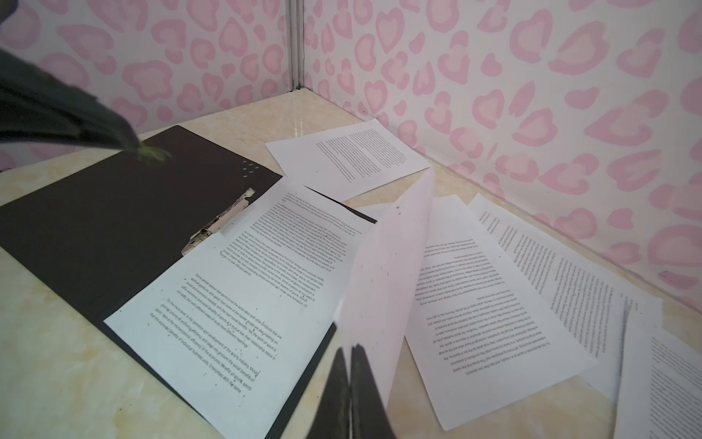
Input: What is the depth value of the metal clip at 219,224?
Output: 36 cm
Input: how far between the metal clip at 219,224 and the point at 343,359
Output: 33 cm
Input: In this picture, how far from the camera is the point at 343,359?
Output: 8 cm
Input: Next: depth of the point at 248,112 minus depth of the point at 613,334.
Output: 27 cm
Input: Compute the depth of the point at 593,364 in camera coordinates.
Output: 30 cm
